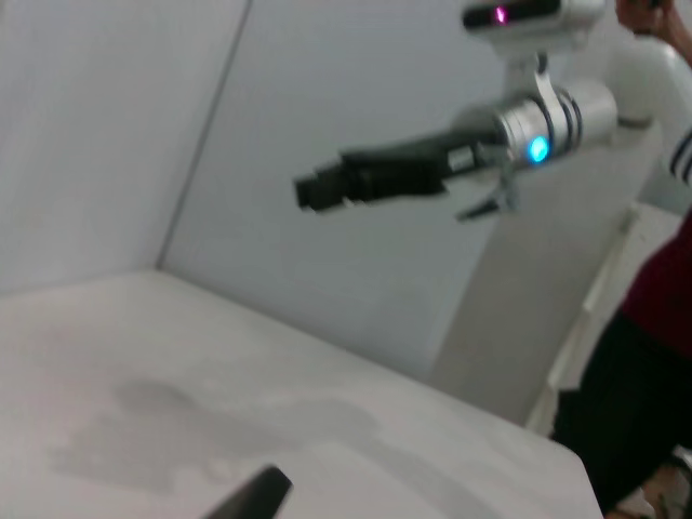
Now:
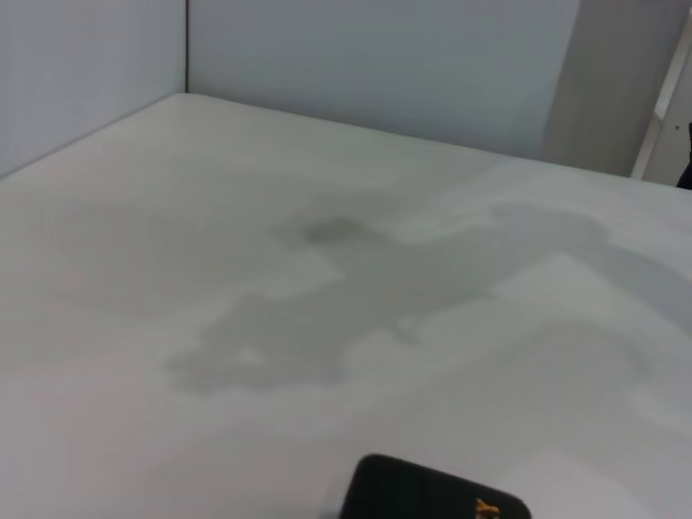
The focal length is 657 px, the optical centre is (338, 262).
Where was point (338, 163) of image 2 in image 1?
[264, 359]
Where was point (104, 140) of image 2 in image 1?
[80, 300]
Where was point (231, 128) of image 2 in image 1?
[185, 314]
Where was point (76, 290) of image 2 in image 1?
[37, 402]
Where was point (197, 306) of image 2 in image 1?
[128, 435]
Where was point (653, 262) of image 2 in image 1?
[491, 488]
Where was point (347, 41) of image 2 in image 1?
[293, 270]
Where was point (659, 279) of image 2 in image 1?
[491, 500]
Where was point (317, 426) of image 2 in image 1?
out of view
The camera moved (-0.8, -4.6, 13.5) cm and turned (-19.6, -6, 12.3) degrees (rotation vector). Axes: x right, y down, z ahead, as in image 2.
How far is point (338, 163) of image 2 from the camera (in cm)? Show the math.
Same point in image 1: (264, 359)
Lens distortion: small
With the camera's turn undone = (264, 359) rotated by (19.6, 6, -12.3) degrees = (331, 140)
Disparity in y = 140 − 163 = -23 px
Pixels from centre = 140 − 262 = -122 px
Depth = (focal length × move down − pixels from centre × move ahead) / disparity = (657 × (-4.6) − (-122) × 13.5) / (-23) = (-3022.2 − (-1647)) / (-23) = -1375.2 / (-23) = 59.8 cm
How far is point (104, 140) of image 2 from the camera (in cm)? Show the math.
Same point in image 1: (80, 300)
Lens distortion: small
With the camera's turn undone = (80, 300) rotated by (19.6, 6, -12.3) degrees = (141, 122)
Disparity in x = 141 − 104 = 37 px
Pixels from centre = 141 − 338 = -197 px
Depth = (focal length × move right − pixels from centre × move ahead) / disparity = (657 × (-0.8) − (-197) × 13.5) / 37 = (-525.6 − (-2659.5)) / 37 = 2133.9 / 37 = 57.7 cm
